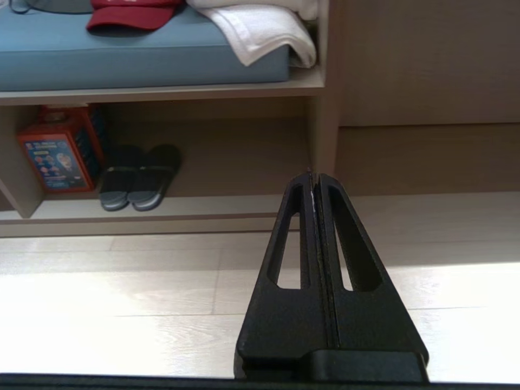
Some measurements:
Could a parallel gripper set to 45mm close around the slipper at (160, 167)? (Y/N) N
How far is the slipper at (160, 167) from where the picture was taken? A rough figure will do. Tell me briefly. Close to 1045mm.
